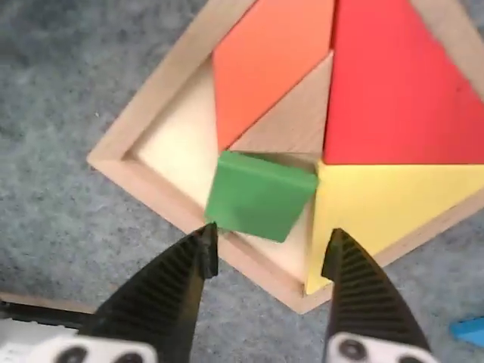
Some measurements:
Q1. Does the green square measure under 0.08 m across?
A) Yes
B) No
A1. A

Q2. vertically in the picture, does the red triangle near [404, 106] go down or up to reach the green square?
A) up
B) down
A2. B

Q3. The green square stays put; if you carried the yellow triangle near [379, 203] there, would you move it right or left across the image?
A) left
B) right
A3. A

